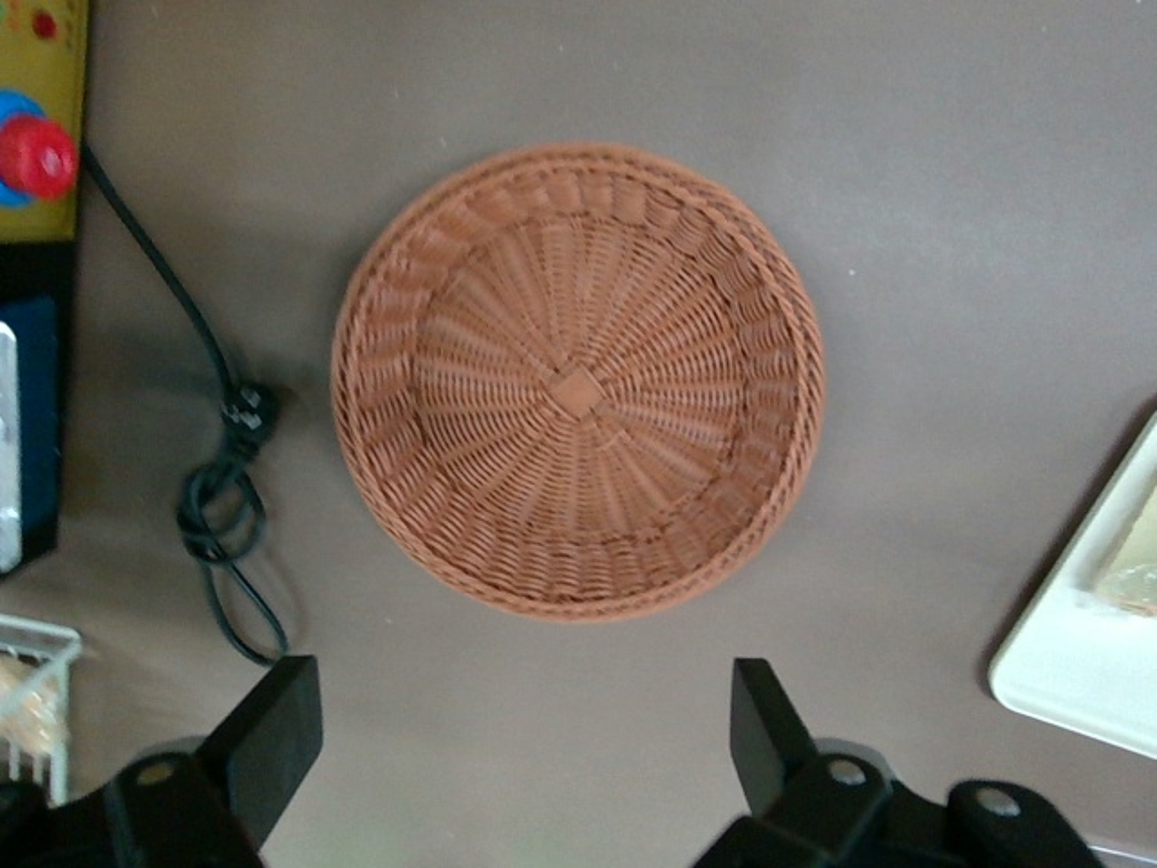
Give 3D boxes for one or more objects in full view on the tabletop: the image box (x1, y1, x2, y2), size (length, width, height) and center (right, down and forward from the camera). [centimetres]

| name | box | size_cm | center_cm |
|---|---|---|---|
| round wicker basket | [333, 145, 824, 620] | [28.1, 28.1, 5.9] | [-0.4, -2.5, 44.5] |

